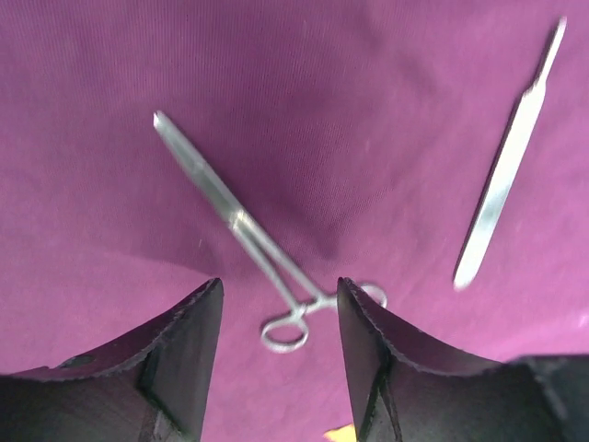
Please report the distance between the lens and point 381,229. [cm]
I'd say 14.9 cm.
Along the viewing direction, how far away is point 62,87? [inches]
It's 3.9 in away.
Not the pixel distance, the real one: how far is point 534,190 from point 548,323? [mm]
Just about 117 mm.
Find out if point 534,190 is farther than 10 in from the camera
Nope.
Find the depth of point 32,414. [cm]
The depth is 4.5 cm.
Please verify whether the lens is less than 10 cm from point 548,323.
Nope.
